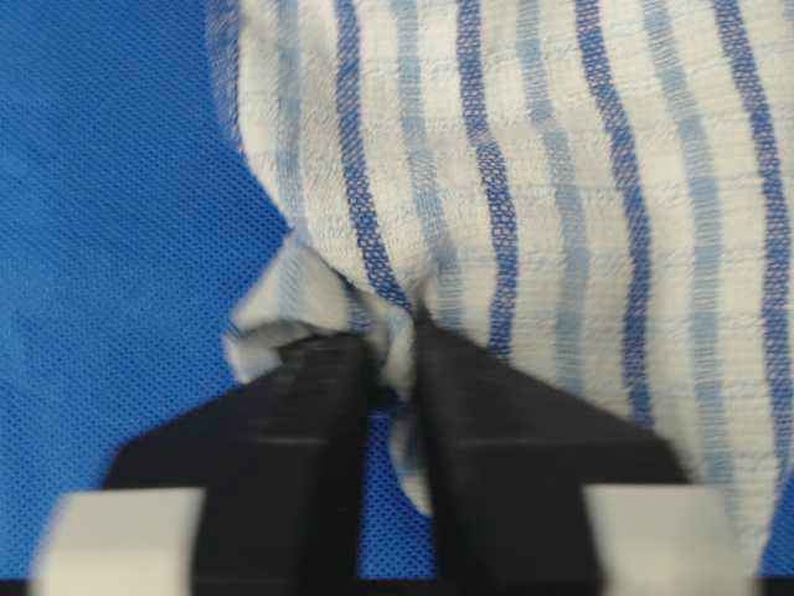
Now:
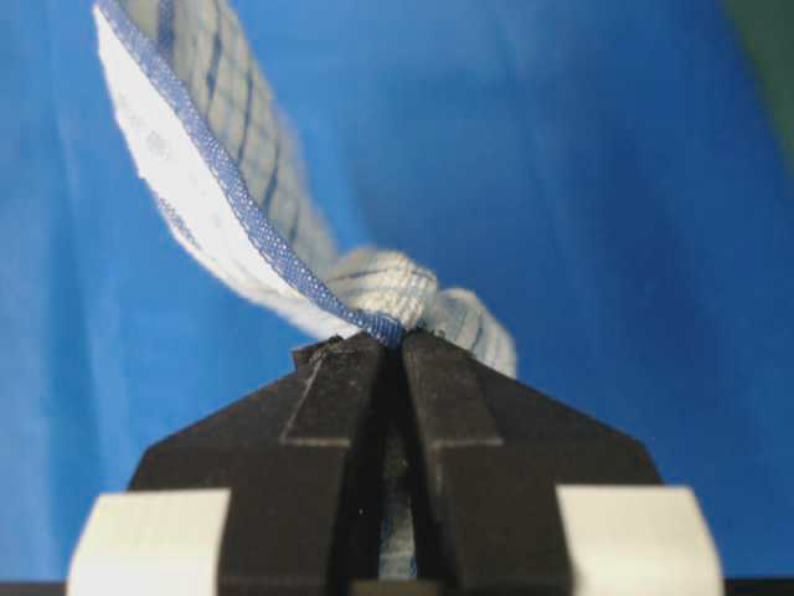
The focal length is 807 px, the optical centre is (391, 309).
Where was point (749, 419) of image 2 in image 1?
out of view
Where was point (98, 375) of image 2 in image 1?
out of view
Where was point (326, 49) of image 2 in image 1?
out of view
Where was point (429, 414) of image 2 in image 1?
on the gripper
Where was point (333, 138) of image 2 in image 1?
out of view
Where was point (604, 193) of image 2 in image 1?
out of view
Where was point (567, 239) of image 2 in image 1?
out of view
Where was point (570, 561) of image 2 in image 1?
on the gripper
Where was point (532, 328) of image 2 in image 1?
out of view
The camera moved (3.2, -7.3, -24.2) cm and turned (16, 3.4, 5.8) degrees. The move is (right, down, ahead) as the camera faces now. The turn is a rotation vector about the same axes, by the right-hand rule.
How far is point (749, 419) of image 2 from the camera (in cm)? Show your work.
Same point in image 1: out of view, so can't triangulate
Depth by eye ≈ 42.9 cm
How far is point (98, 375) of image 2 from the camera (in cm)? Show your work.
Same point in image 1: out of view, so can't triangulate
Depth by eye ≈ 43.4 cm
